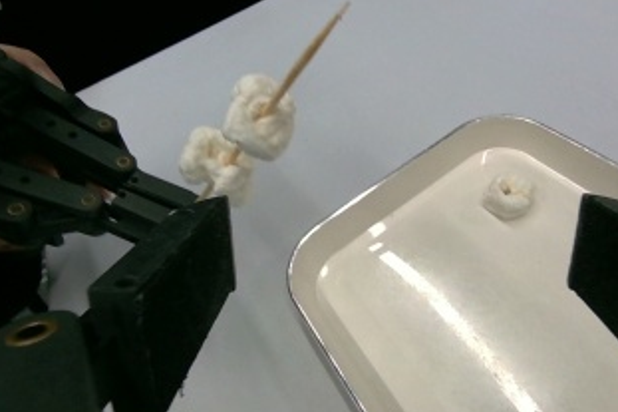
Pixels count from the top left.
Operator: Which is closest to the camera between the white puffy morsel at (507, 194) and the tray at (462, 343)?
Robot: It's the tray.
